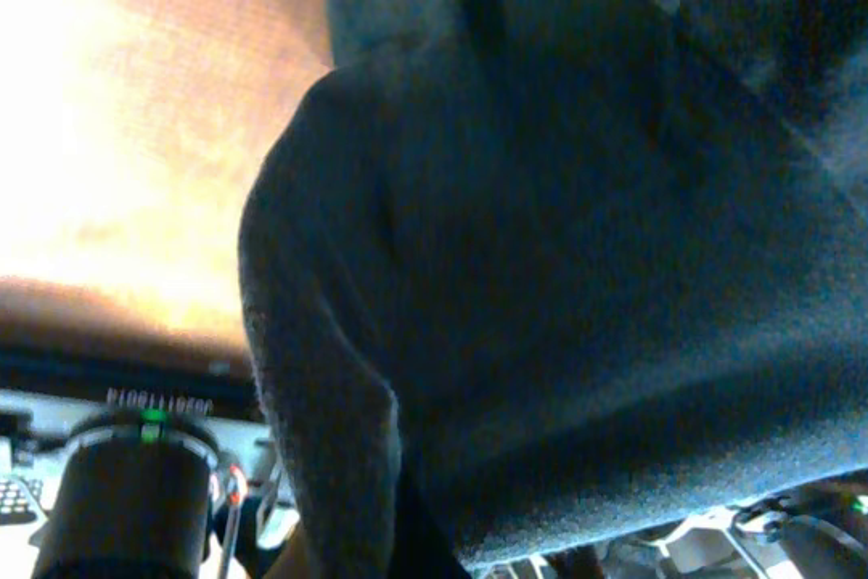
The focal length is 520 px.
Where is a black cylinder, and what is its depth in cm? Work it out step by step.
Pixel: (126, 525)
Opposite edges: (57, 493), (206, 510)
Apparent size = √((206 − 57)² + (510 − 493)²) = 150 px
Physical size ≈ 5.9 cm
Distance = focal length × physical size ÷ apparent size = 520 × 5.9 ÷ 150 = 20.5 cm
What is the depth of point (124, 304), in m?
0.22
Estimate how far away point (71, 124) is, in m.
0.16
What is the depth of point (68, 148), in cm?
16.8
